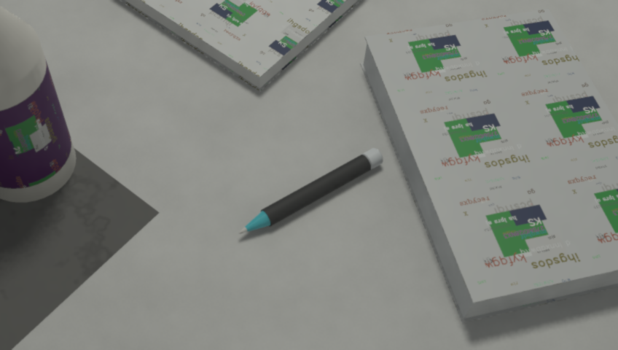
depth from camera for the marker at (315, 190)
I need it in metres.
The marker at (315, 190) sits about 0.469 m away.

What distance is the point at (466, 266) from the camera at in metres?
The depth is 0.427 m.

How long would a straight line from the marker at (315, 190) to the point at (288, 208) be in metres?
approx 0.020 m

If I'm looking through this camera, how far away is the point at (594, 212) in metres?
I'd estimate 0.452 m.

